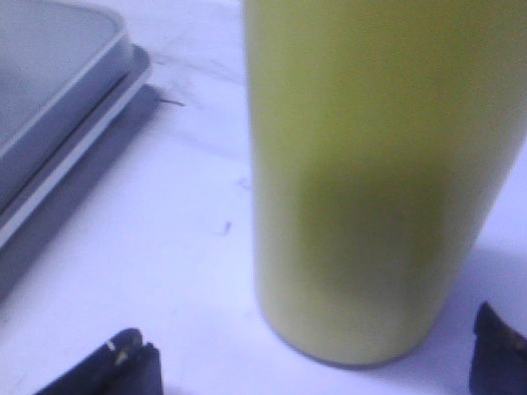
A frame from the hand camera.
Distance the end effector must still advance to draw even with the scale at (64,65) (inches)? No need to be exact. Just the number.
4
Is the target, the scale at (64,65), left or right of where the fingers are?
left
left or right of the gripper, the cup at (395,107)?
right
